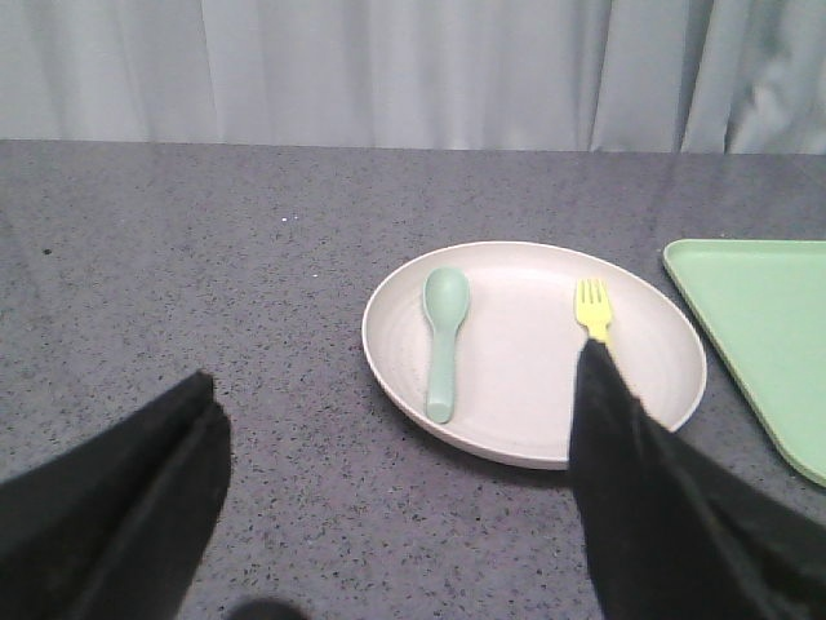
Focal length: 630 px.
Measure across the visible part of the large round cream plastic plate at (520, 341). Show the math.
Physical size ≈ 21.3 cm
Edge pixels: (363, 325), (703, 385)
Apparent size = √((703 - 363)² + (385 - 325)²) = 345 px
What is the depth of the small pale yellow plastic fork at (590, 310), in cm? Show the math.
Physical size ≈ 2.5 cm
Edge pixels: (576, 310), (611, 310)
Apparent size = 611 - 576 = 35 px
Depth = focal length · physical size / apparent size = 630 · 2.5 / 35 = 45.0 cm
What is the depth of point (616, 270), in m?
0.483
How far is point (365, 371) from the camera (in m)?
0.430
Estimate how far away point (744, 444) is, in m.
0.382
